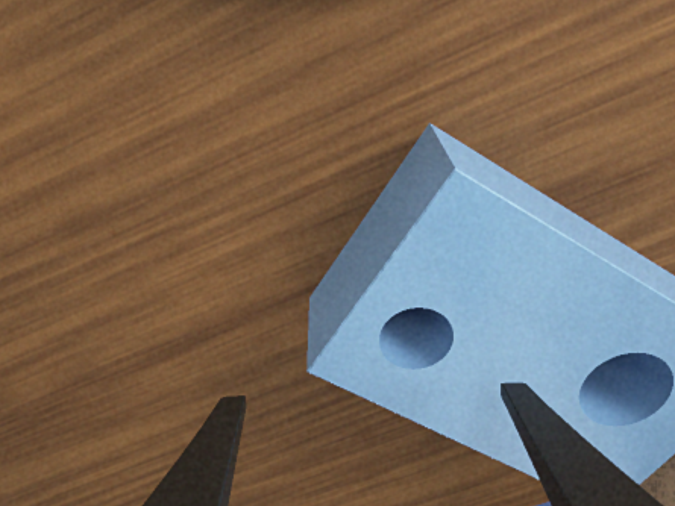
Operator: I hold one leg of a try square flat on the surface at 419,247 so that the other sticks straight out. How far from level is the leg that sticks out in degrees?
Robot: 90 deg
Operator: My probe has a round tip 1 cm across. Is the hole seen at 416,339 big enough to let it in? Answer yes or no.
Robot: yes
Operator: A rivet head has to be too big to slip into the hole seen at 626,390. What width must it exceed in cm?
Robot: 3 cm
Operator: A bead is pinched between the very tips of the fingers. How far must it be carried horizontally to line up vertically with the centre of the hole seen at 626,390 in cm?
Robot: 9 cm
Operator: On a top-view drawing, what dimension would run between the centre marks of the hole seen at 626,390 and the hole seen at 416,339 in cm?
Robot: 7 cm
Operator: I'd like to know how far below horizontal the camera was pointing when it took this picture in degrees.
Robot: 63 deg
